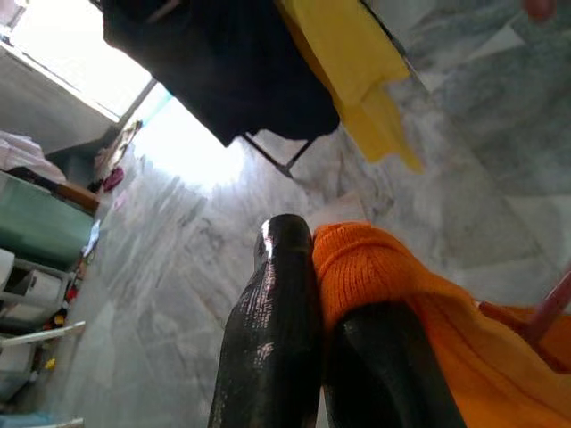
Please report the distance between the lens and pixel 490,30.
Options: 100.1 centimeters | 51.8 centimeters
100.1 centimeters
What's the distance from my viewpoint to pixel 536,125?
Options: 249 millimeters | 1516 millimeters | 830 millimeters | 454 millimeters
830 millimeters
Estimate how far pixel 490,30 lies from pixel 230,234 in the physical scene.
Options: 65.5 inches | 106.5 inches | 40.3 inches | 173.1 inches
40.3 inches
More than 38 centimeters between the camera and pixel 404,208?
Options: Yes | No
Yes
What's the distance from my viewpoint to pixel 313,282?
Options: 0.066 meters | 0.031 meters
0.066 meters
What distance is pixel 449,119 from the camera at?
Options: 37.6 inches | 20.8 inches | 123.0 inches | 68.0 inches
37.6 inches
